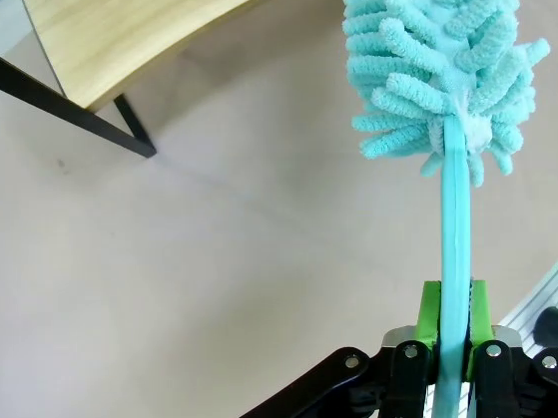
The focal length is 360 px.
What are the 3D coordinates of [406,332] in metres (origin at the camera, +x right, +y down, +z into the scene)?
(0.043, 0.041, 0.111)

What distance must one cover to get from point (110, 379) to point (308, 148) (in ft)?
0.97

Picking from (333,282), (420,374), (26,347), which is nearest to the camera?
(420,374)

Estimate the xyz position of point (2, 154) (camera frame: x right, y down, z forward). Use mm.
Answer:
(-248, -50, 253)

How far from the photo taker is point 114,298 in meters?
0.29

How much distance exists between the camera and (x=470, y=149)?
0.393ft

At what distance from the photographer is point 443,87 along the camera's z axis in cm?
11.7

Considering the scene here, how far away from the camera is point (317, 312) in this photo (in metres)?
0.36

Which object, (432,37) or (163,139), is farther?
(163,139)

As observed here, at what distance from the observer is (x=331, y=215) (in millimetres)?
369

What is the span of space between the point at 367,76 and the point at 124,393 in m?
0.32

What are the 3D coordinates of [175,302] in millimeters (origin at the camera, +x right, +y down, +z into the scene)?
(-94, 83, 306)

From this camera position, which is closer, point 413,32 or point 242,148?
point 413,32

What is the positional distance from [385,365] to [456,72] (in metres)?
0.11

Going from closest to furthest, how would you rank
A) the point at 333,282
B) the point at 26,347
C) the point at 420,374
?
1. the point at 420,374
2. the point at 26,347
3. the point at 333,282

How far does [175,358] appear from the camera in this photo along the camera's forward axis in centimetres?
30.2

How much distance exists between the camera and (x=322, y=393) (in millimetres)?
88

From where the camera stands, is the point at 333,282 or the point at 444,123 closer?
the point at 444,123

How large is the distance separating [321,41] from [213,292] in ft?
0.96

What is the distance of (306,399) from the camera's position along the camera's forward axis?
0.284 feet

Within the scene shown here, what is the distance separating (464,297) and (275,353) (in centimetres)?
26.6

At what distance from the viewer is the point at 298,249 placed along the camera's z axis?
0.35 m
